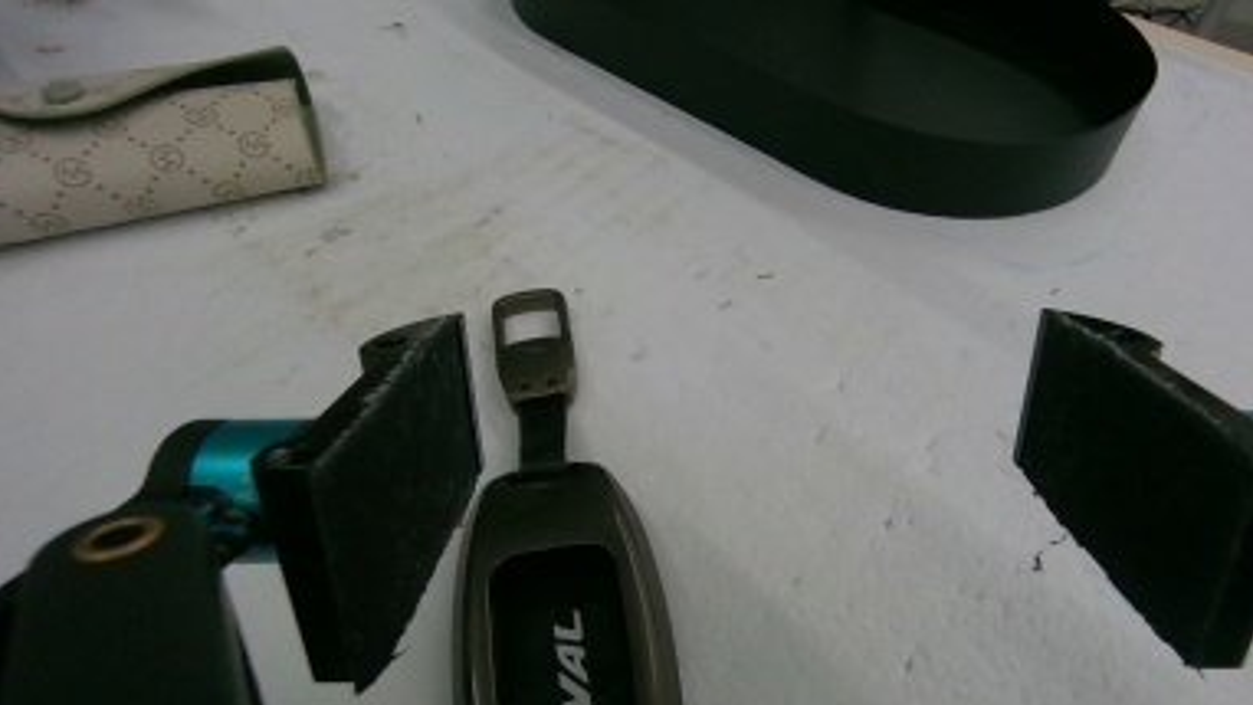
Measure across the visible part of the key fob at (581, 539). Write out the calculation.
Physical size ≈ 3.6 cm
Endpoints: (465, 545), (645, 537)
Apparent size = sqrt((645 - 465)^2 + (545 - 537)^2) = 180 px
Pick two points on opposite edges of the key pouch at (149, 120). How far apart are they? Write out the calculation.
Physical size ≈ 4.6 cm
Endpoints: (142, 70), (162, 213)
Apparent size = sqrt((162 - 142)^2 + (213 - 70)^2) = 144 px
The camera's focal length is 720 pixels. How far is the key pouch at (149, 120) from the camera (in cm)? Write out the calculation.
Depth = focal length * physical size / apparent size = 720 * 4.6 / 144 = 23.0 cm
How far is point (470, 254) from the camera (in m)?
0.222
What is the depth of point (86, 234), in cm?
22.2
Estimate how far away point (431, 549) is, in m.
0.091
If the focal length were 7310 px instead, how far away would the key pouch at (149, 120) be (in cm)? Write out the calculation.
Depth = focal length * physical size / apparent size = 7310 * 4.6 / 144 = 233.5 cm
